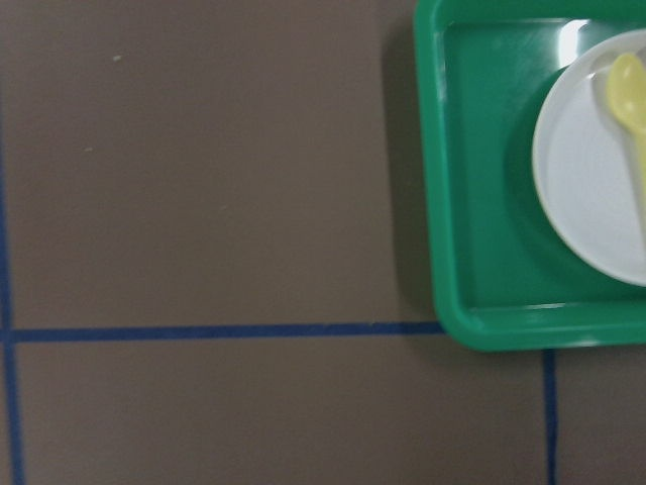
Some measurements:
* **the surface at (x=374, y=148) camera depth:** 350 millimeters
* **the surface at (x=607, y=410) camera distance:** 360 millimeters
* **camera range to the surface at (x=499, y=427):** 358 millimeters
